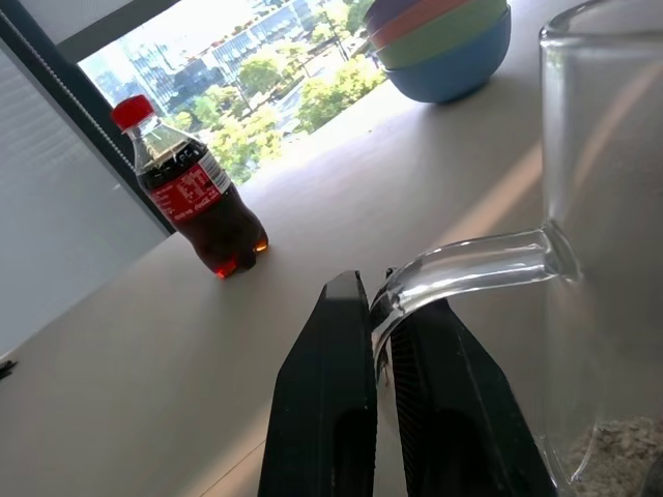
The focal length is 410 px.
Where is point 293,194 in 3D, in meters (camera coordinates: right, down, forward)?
(-0.041, -0.057, 0.424)

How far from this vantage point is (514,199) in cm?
23.6

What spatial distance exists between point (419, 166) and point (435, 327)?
0.929ft

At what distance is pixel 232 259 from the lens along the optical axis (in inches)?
13.37

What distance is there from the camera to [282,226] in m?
0.38

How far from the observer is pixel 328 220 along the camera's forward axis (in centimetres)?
34.3

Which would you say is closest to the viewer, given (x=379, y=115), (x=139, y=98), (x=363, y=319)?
(x=363, y=319)

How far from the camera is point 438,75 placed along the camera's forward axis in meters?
0.38

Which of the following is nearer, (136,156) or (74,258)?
(136,156)

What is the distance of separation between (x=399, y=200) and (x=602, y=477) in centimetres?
22.2

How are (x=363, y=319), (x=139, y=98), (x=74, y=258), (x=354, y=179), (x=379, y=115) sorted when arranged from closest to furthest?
(x=363, y=319) < (x=139, y=98) < (x=354, y=179) < (x=379, y=115) < (x=74, y=258)

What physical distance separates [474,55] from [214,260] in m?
0.30

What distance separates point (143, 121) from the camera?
0.29m

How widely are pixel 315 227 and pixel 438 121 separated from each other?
0.16m

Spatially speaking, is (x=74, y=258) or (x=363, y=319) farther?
(x=74, y=258)

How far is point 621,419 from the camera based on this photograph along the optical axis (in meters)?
0.13

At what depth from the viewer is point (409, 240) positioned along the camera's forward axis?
262mm

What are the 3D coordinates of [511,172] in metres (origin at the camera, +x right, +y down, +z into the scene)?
(0.113, -0.049, 0.260)

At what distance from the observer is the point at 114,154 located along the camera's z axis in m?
0.67

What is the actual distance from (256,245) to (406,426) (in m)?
0.29

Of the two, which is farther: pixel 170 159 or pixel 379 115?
pixel 379 115

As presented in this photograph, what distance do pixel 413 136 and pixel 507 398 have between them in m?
0.35

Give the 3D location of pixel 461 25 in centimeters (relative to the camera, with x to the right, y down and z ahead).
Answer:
(11.2, -19.7, 35.5)
